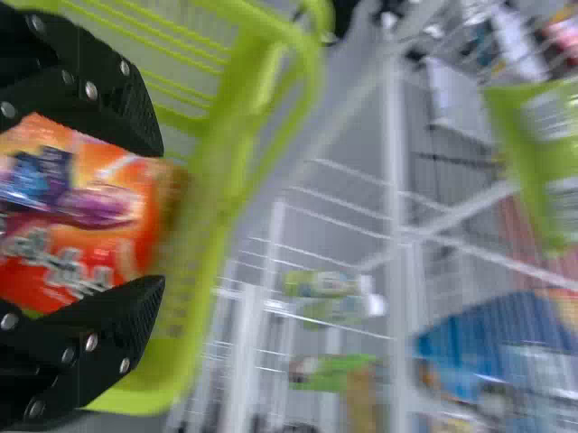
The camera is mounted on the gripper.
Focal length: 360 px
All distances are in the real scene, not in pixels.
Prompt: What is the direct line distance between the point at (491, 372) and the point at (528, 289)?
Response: ~8.6 cm

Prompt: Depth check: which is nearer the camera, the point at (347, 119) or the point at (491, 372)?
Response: the point at (491, 372)

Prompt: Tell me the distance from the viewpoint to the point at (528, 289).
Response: ~33.4 cm

